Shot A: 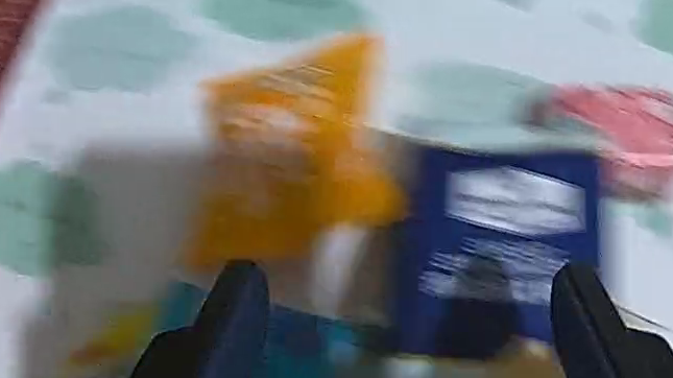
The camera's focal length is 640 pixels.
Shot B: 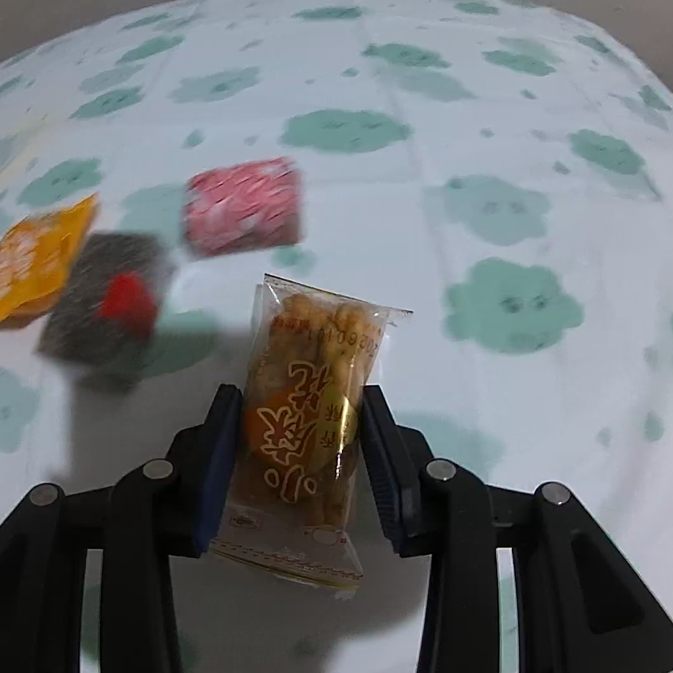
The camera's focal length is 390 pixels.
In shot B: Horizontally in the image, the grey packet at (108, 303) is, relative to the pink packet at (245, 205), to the left.
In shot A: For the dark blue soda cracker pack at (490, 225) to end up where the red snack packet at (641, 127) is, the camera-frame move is 2 inches to the right, 1 inch up and 1 inch forward.
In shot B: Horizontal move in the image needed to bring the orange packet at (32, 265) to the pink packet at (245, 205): right.
